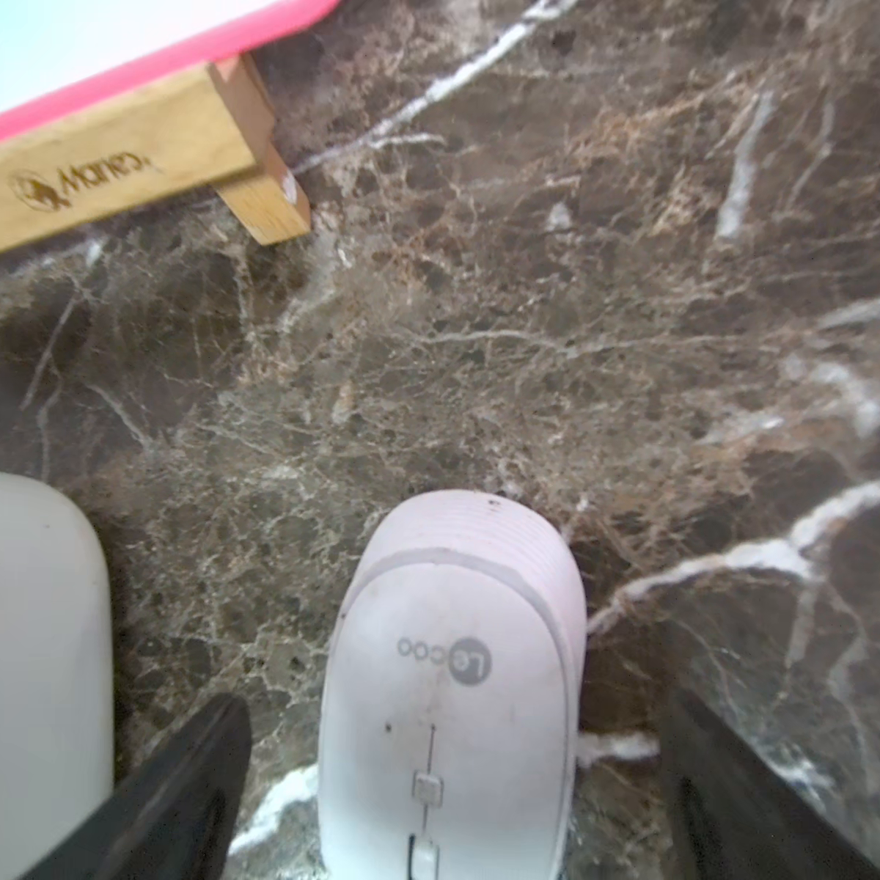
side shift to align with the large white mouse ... right by 0.001 m
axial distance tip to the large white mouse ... 0.009 m
